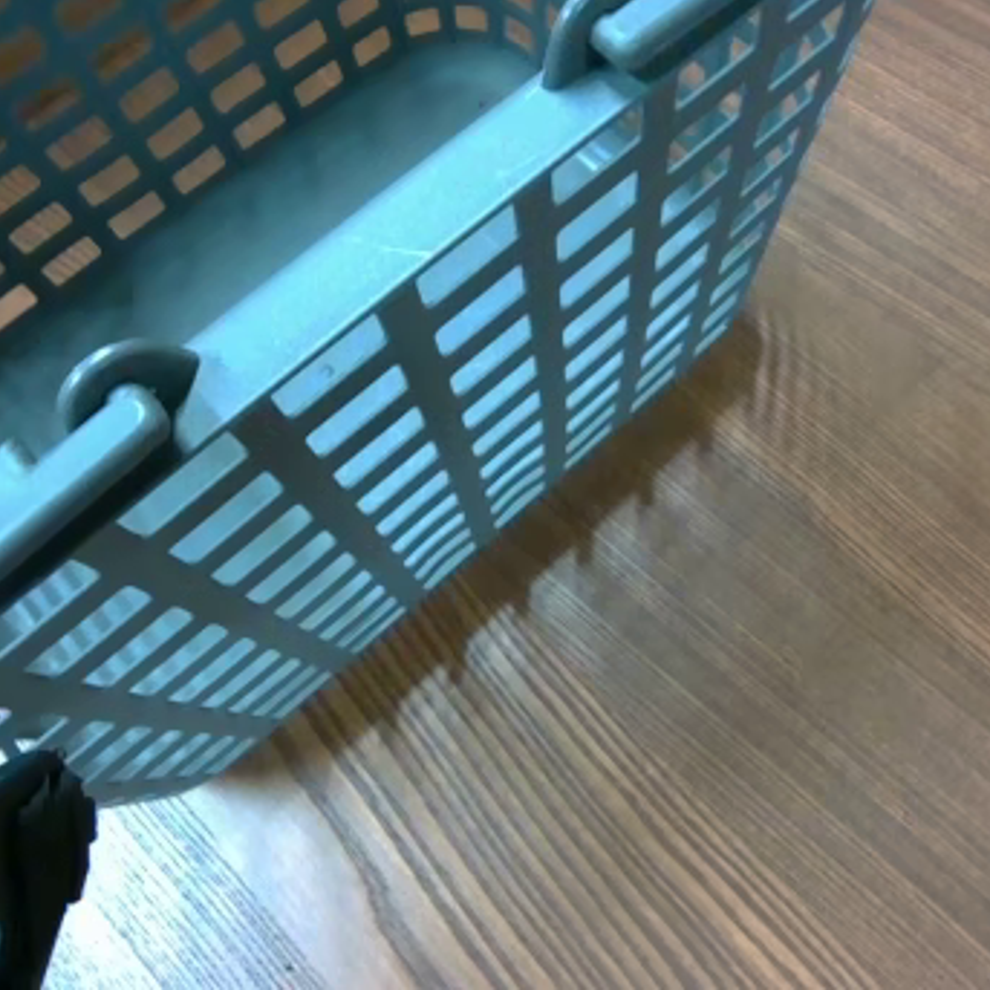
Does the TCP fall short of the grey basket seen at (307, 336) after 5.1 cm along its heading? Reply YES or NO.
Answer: YES.
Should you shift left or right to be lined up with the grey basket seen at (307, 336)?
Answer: left
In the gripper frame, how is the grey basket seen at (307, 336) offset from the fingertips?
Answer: 3.7 cm left, then 2.8 cm up, then 6.8 cm forward.
